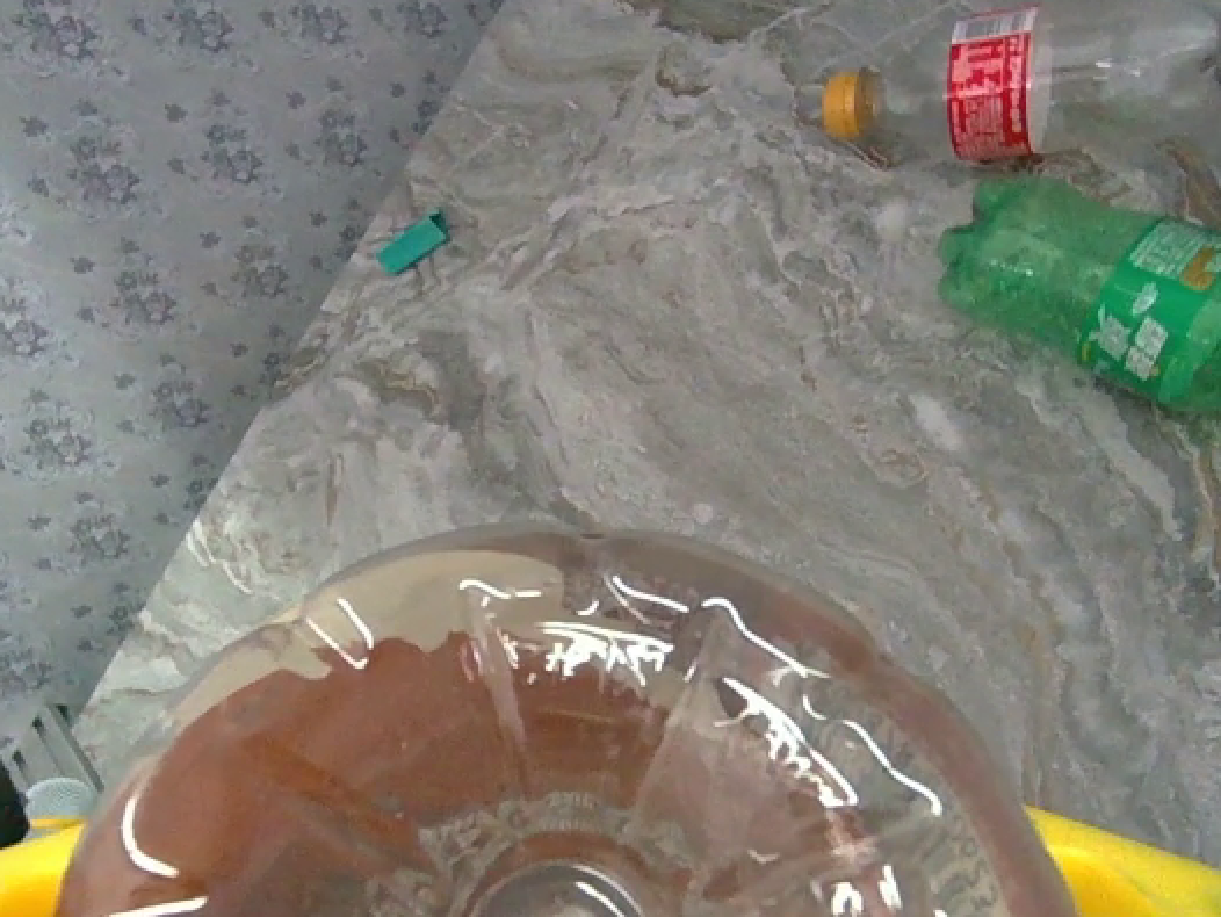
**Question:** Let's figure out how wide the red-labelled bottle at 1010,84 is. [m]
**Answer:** 0.060 m

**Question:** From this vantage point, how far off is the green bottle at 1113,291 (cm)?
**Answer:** 32.4 cm

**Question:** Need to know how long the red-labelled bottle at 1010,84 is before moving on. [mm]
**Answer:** 194 mm

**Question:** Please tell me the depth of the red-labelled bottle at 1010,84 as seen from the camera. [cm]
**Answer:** 37.2 cm

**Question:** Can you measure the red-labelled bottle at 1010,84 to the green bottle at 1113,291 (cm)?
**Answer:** 10.7 cm

